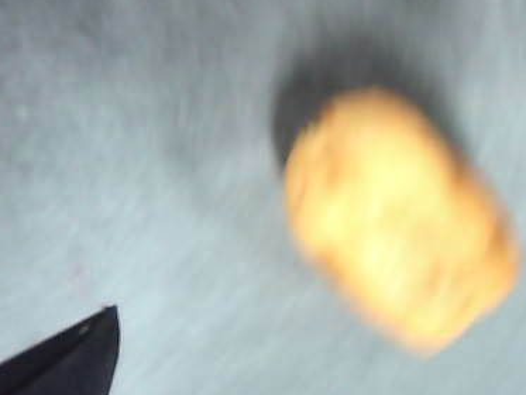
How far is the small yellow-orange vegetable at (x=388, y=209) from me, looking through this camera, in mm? It's 187 mm away.
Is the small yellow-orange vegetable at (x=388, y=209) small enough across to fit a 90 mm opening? Yes
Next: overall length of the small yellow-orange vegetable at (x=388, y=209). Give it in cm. About 8.1 cm, I think.
